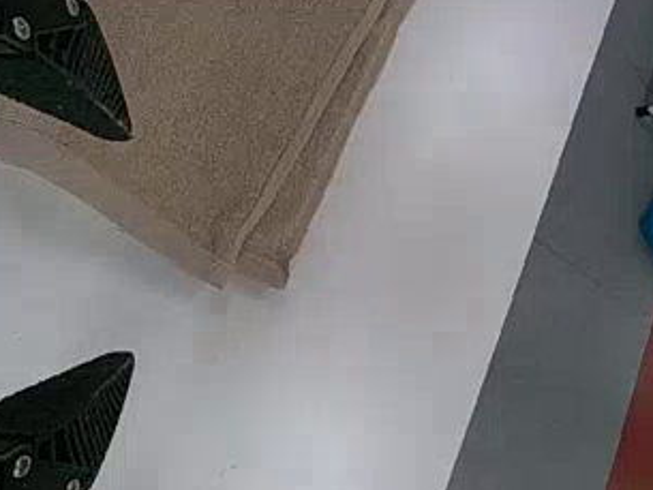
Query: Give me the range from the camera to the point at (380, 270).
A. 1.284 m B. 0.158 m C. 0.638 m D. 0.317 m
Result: D
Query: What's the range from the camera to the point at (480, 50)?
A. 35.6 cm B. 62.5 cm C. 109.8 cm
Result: A
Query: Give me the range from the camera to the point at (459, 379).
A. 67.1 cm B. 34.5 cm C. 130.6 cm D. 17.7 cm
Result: B
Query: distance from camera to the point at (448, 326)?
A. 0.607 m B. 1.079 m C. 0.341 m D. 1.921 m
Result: C
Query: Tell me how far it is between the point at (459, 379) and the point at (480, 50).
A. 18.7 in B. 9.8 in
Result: B
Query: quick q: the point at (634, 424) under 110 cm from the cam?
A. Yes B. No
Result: B
